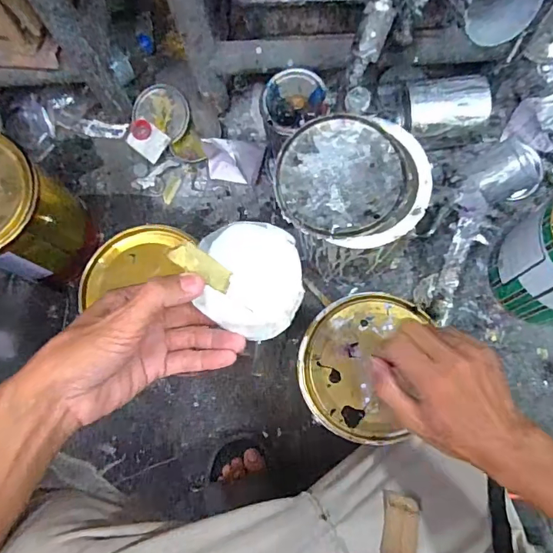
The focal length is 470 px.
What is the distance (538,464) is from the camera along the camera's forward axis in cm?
35.0

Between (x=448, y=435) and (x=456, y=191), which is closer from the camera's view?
(x=448, y=435)

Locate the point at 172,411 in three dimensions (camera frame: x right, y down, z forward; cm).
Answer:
(-16.2, 21.2, 71.2)

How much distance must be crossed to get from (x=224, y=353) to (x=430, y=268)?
48.8 centimetres

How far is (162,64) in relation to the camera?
0.848 m

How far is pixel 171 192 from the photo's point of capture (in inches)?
31.32

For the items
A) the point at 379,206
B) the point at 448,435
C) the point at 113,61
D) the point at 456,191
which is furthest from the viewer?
the point at 113,61

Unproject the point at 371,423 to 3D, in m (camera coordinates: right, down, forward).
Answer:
(0.101, 0.158, 0.490)

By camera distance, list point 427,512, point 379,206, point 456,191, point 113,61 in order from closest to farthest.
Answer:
point 427,512
point 379,206
point 456,191
point 113,61

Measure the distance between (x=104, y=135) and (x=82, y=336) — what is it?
0.608m

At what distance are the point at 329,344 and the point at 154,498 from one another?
0.393m

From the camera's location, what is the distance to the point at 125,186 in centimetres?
79.2

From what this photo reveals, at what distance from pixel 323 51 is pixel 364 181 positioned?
0.794 ft

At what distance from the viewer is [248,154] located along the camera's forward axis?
0.731 meters

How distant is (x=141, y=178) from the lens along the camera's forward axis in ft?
2.609

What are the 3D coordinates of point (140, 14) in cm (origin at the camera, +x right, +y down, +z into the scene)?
(-23.0, -43.9, 82.8)

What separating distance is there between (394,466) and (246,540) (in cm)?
20.4

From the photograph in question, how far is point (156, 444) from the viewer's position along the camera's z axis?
702 millimetres

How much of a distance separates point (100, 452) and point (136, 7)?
28.77 inches

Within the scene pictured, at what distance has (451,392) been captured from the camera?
0.368 m

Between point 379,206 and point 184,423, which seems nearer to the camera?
point 379,206

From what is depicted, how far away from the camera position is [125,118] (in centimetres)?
81.2

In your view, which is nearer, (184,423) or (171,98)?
(184,423)
